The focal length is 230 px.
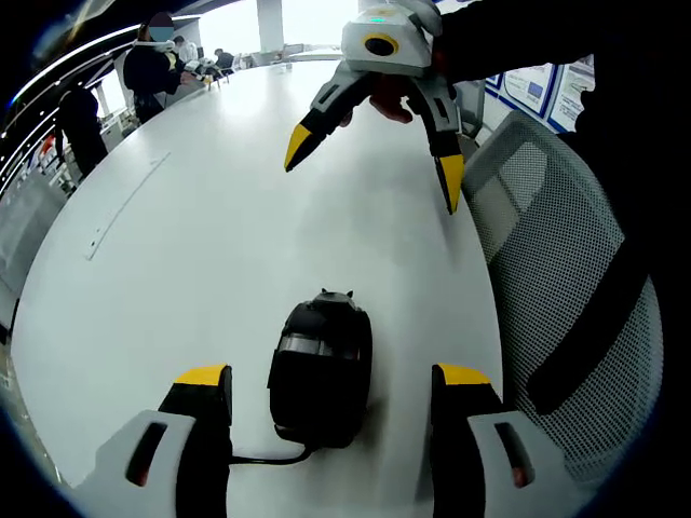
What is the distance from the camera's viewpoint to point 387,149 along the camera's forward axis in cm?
34.9

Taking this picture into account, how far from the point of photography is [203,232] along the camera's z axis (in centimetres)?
24.0

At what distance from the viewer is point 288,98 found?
0.54m

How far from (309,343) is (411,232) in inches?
7.61

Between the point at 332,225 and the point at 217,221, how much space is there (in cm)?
14.2

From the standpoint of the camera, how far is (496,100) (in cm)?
134.8

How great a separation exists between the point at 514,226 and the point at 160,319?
41.6cm

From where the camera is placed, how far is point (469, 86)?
3.443 ft

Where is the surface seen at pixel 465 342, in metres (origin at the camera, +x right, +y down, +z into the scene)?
(0.115, 0.073, 0.178)

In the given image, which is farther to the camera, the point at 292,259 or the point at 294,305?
the point at 292,259

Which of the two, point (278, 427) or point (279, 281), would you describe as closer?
point (278, 427)

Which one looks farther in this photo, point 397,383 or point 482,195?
point 482,195

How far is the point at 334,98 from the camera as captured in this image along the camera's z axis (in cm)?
17.8

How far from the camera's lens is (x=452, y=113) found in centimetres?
14.5

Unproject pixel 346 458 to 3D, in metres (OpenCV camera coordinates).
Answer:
(0.004, 0.144, 0.123)

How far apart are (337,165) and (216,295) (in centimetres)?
23.9

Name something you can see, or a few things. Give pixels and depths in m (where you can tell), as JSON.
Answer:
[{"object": "tape measure", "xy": [320, 372], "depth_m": 0.084}, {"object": "thin black cord", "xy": [259, 460]}]

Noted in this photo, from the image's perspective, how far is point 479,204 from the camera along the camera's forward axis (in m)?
0.28
